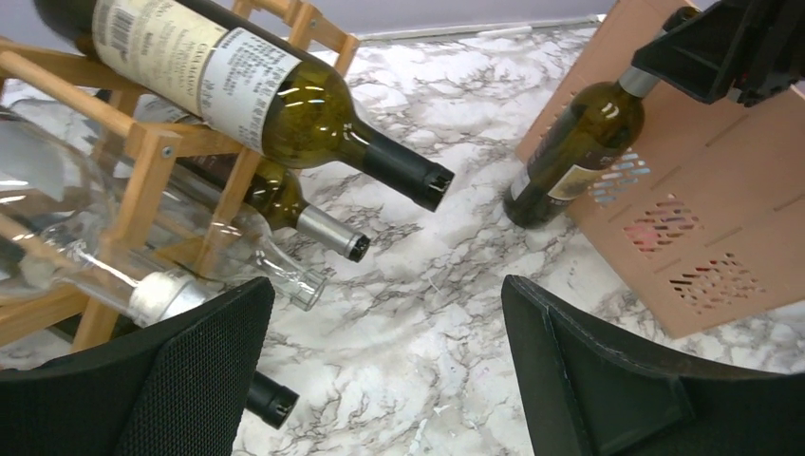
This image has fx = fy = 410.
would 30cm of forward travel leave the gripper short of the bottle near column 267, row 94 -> No
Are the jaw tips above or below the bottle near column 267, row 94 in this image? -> The jaw tips appear below the bottle near column 267, row 94 in the image.
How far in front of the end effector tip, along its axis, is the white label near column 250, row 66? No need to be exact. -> The gripper's remaining advance to be level with the white label near column 250, row 66 is 15cm.
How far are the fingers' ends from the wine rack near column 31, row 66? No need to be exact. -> The distance from the fingertips to the wine rack near column 31, row 66 is 26cm.
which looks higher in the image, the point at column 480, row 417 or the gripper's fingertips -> In the image, the gripper's fingertips appear higher than the point at column 480, row 417.
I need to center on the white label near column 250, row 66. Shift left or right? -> To line up with the white label near column 250, row 66, the gripper must shift left.
